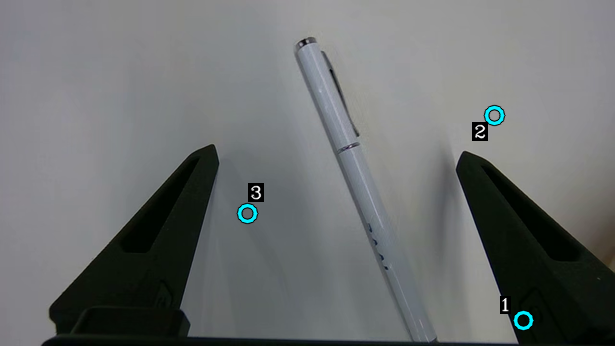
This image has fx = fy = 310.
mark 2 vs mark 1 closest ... mark 1
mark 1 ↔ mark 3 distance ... 10.4 cm
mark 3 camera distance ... 13.8 cm
